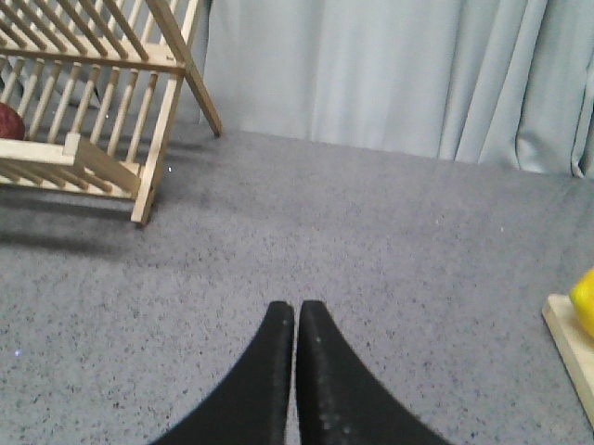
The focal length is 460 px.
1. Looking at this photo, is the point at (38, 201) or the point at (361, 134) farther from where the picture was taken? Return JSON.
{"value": "point at (361, 134)"}
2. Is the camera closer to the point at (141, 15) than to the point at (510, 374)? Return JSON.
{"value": false}
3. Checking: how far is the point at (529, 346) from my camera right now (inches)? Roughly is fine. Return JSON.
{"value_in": 14}
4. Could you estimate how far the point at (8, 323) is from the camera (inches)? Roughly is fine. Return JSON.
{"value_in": 13}
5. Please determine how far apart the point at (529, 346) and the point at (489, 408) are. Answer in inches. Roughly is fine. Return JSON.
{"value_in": 3}
